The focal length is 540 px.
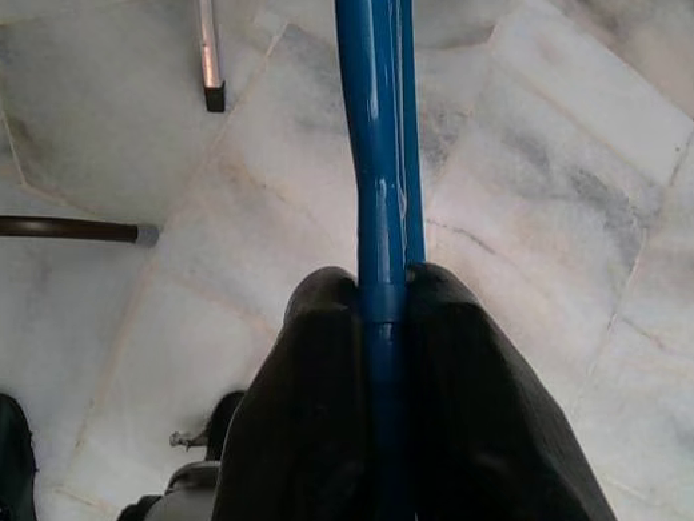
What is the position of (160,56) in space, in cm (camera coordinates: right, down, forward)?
(-23.5, -25.8, 67.6)

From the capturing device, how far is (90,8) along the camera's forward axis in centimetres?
67.6

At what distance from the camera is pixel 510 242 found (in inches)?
27.47

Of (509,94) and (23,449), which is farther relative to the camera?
(509,94)

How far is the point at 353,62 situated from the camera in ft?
0.279

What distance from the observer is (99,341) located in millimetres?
628

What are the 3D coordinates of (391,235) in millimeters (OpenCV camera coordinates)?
(7, -4, 83)

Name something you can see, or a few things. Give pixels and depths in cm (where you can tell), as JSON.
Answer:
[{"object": "blue hanger", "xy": [373, 130]}, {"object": "tiled floor", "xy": [617, 195], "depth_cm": 72.1}]

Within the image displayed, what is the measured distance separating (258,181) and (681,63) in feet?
2.043

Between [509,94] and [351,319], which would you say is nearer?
[351,319]

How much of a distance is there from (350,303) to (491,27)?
756mm

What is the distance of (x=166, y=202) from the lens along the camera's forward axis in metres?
0.655

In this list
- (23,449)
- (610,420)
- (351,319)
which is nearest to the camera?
(351,319)

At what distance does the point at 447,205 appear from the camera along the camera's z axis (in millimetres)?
694

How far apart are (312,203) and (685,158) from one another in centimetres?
52.2

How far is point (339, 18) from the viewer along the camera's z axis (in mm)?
87

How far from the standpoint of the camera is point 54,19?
0.672 metres

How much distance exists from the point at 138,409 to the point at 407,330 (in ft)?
2.023
